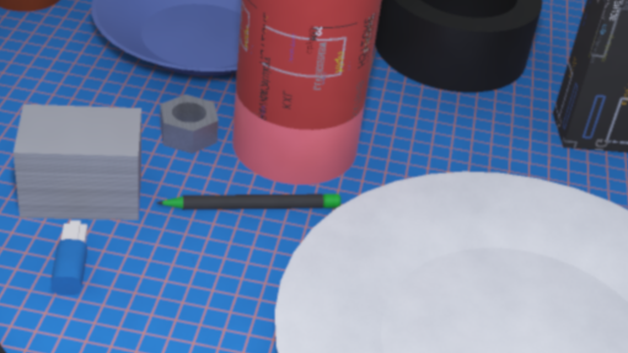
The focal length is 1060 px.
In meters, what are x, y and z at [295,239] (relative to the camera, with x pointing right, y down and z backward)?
(-0.010, 0.034, -0.586)

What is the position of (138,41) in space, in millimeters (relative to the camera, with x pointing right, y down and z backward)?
(-116, -89, -711)

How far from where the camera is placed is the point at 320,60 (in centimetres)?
56.9

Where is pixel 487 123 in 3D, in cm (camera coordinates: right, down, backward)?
(11.3, -3.4, -69.1)

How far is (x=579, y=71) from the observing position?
655mm

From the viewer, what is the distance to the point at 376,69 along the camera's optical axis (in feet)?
2.384

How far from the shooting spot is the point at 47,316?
1.722 ft

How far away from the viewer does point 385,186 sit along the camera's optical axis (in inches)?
23.88

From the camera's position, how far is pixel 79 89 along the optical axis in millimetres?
673

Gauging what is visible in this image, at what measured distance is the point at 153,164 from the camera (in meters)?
0.624

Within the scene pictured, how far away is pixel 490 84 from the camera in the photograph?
71.7 cm

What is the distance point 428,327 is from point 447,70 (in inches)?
8.86

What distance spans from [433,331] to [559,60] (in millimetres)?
300

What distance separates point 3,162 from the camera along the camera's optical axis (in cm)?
61.1
